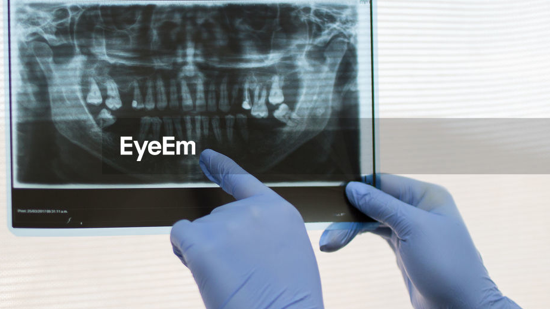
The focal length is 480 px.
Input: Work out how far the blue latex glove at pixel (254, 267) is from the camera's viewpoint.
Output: 0.309 meters, roughly.
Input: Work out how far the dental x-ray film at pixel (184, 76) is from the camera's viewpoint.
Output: 0.346 meters, roughly.
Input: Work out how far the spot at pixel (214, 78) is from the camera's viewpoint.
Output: 0.347 meters, roughly.
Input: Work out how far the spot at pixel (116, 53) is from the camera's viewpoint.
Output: 0.345 meters, roughly.
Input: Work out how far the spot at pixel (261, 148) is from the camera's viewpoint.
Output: 0.345 meters, roughly.
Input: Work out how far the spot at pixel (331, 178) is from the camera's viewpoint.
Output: 0.344 meters, roughly.
